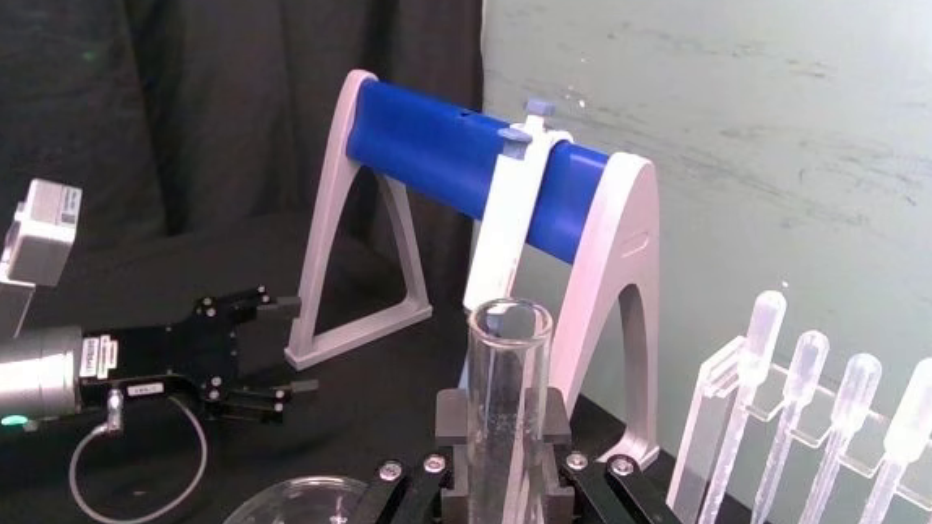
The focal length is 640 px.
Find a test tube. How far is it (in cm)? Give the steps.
Pixel: (500, 380)
Edges: (468, 417), (543, 420)
Apparent size = sqrt((543 - 468)^2 + (420 - 417)^2) = 75 px
Actual size: about 1.6 cm
Distance from the camera = focal length * actual size / apparent size = 640 * 1.6 / 75 = 13.7 cm
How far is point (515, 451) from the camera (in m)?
0.137
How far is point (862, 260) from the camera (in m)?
0.661
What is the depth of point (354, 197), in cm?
103.9
